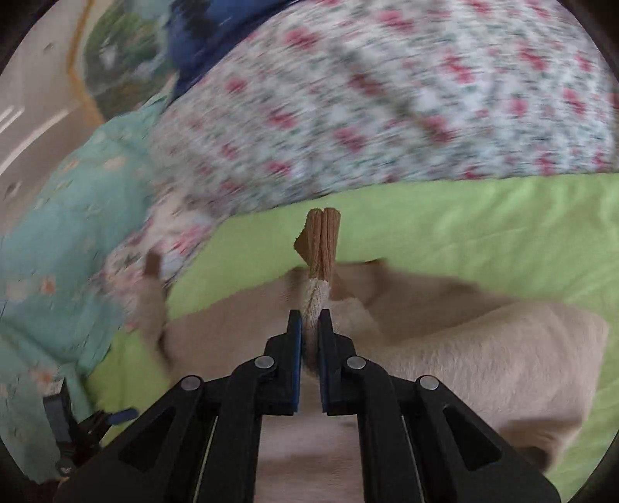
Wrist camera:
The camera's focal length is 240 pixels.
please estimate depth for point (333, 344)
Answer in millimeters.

It's roughly 89 mm from the lens.

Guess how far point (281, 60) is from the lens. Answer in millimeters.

Looks like 272 mm.

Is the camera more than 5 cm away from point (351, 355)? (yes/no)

Yes.

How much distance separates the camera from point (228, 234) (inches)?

The depth is 21.0 in.

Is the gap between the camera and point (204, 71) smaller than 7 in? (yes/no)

No.

